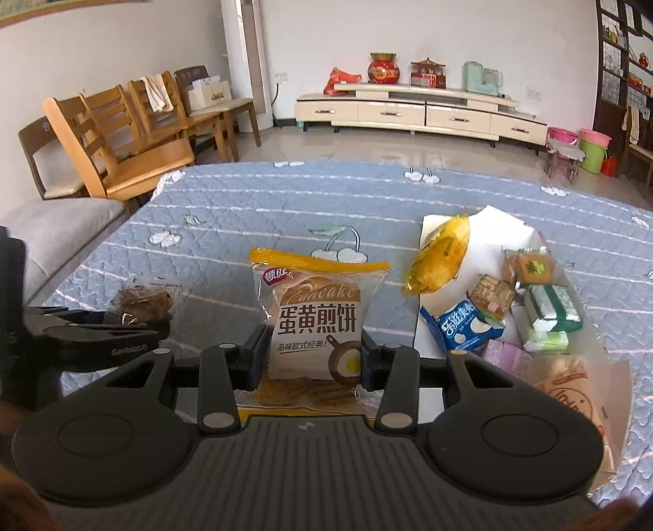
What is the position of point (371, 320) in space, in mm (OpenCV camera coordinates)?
(52, 51, 272)

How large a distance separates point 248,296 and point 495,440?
283 mm

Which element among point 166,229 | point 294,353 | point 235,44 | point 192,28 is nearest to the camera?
point 294,353

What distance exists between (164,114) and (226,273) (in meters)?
2.008

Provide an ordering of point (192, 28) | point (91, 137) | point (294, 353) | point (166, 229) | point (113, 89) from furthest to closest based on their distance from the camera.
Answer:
point (192, 28) > point (113, 89) > point (91, 137) > point (166, 229) > point (294, 353)

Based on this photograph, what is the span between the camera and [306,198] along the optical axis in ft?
1.539

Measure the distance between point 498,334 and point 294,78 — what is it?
2.846m

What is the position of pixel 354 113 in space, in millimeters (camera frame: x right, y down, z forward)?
(327, -1263, 2319)

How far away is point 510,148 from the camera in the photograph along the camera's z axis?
212.1 cm

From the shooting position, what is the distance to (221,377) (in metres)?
0.074

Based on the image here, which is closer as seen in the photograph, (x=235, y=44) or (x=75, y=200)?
(x=75, y=200)

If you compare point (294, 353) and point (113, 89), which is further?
point (113, 89)

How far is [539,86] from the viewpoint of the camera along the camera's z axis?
1747mm

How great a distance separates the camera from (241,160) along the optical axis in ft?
6.772

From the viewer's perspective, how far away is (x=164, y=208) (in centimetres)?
50.0

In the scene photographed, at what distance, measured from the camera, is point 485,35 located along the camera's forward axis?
1.666m

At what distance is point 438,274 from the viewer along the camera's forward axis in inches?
10.68

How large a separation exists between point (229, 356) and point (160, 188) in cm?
62.7

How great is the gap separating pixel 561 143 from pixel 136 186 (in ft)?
8.452

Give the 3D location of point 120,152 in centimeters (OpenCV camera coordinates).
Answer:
(-100.9, -58.2, 126.7)

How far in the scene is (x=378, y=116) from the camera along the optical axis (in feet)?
7.451

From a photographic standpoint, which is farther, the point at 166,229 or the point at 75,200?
the point at 75,200

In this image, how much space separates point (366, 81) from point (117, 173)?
2.196 meters
